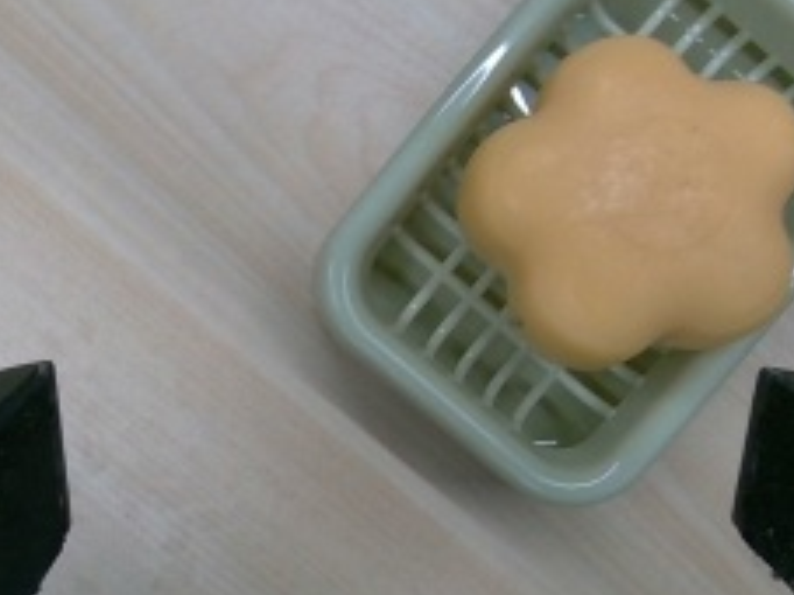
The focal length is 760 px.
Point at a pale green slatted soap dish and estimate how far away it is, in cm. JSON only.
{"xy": [390, 306], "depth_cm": 17.8}
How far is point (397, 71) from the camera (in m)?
0.193
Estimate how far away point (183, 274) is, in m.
0.194
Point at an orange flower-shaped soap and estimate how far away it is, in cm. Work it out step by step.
Location: (631, 194)
Edge pixels: (609, 366), (648, 39)
Size in pixels = √((648 - 609)² + (366 - 39)²) = 329 px
Physical size ≈ 6.5 cm
Depth = focal length · physical size / size in pixels = 760 · 6.5 / 329 = 15.0 cm
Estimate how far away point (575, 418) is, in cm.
18.2
